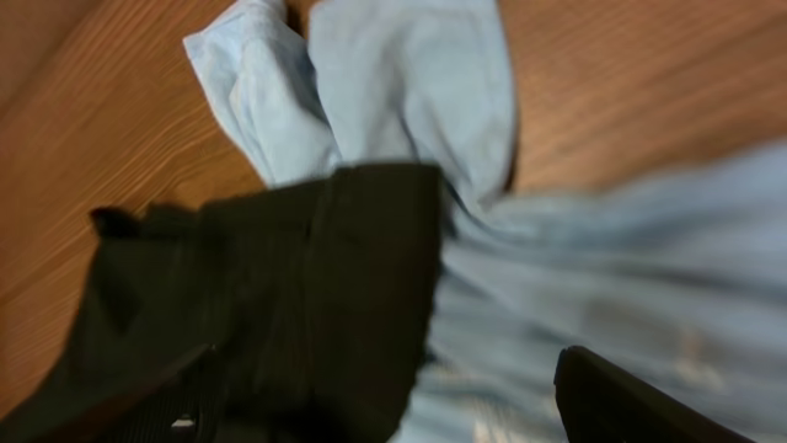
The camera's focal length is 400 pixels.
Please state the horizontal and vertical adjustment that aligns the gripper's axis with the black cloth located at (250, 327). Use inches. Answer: 3.5 inches left / 3.7 inches down.
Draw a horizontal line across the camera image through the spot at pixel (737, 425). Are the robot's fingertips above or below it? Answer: Above.
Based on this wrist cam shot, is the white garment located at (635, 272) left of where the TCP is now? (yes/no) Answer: No.
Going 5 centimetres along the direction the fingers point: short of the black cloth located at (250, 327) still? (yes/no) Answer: Yes.
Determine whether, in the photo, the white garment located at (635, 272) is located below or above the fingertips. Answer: Above.
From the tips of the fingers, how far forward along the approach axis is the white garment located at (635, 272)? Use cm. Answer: 7.3 centimetres.
